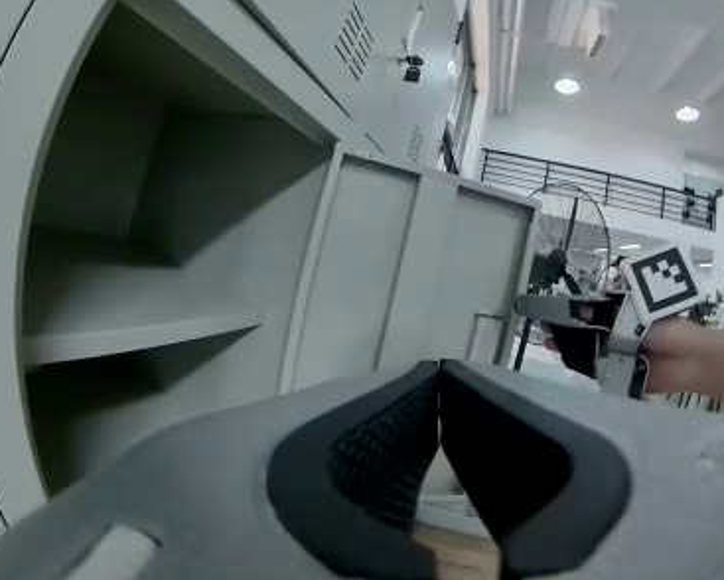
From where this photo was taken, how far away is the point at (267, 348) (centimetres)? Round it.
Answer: About 38cm
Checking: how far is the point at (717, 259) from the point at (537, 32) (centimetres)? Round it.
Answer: About 610cm
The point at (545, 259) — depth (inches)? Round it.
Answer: About 47in
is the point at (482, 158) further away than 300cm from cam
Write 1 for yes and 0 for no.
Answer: 1
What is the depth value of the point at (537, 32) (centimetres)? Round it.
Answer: About 299cm
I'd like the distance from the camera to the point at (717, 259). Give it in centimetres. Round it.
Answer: About 348cm
